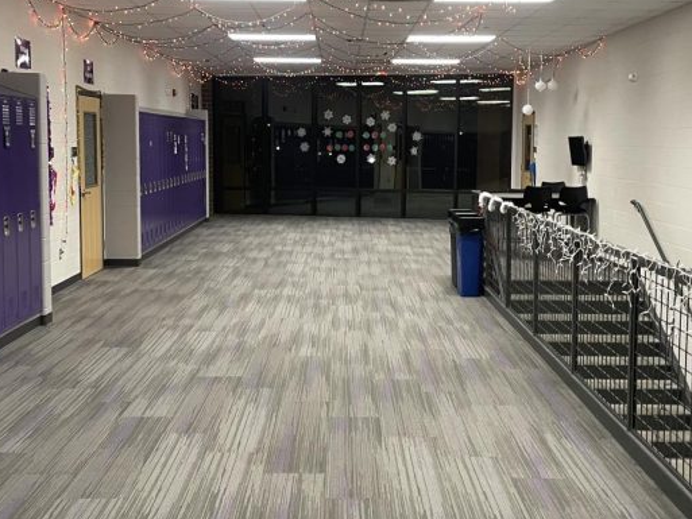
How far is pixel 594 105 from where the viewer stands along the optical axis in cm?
1099

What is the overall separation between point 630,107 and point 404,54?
4.11m

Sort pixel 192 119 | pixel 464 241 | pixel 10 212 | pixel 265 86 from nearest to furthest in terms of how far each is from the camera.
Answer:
pixel 10 212 < pixel 464 241 < pixel 192 119 < pixel 265 86

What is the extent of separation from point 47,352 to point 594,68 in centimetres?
822

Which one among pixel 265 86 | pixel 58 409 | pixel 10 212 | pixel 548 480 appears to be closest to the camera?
pixel 548 480

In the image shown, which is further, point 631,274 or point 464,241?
point 464,241

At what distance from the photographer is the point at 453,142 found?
16.9 meters

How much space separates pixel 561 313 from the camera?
662cm

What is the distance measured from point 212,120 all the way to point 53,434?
13.0 meters

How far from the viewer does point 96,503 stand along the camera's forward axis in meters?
3.59

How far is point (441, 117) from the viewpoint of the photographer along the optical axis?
16.8m

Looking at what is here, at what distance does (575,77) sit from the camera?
1190 cm

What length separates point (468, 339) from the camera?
6.57m

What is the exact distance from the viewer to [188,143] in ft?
44.8

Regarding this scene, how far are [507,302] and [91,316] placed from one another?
3842mm

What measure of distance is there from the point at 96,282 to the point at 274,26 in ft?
11.9

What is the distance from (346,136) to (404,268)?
729cm

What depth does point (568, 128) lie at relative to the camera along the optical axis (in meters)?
12.3

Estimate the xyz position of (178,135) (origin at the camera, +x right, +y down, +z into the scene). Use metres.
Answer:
(-2.73, -2.03, 12.95)

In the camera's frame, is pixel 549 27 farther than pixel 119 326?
Yes

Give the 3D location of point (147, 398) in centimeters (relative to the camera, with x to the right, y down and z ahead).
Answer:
(-123, 86, 502)

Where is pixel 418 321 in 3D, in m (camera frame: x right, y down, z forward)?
(0.66, 0.55, 7.22)

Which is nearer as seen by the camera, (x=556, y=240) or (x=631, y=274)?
(x=631, y=274)
